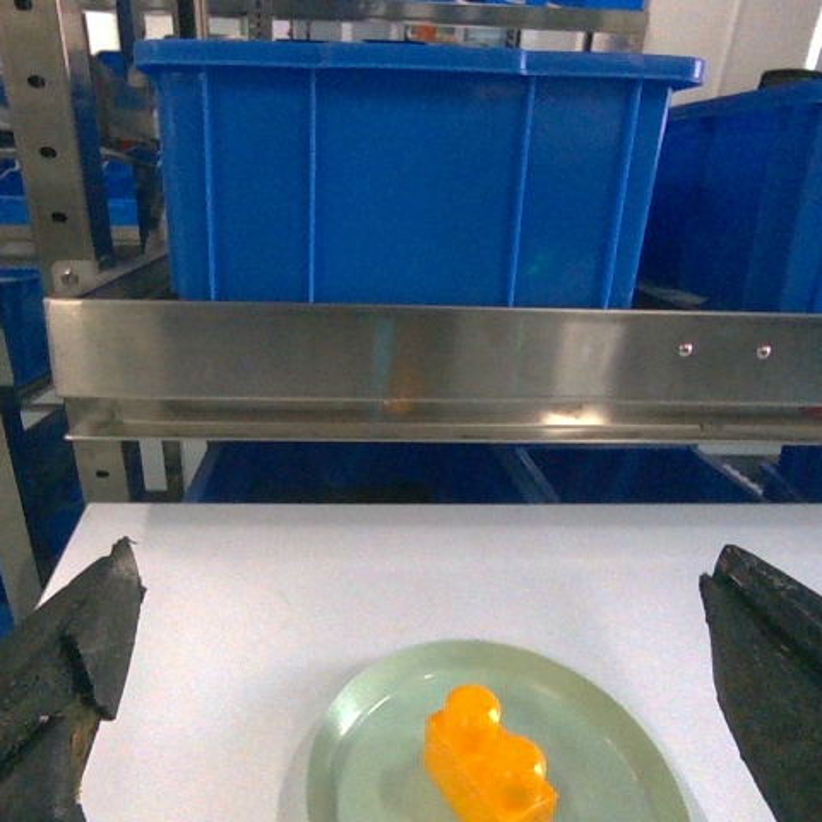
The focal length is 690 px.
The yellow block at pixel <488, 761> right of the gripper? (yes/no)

yes

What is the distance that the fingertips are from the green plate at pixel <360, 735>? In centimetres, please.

about 30.4 cm

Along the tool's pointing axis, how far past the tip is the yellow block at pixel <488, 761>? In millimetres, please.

about 113 mm

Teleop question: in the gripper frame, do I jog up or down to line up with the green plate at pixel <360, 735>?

down

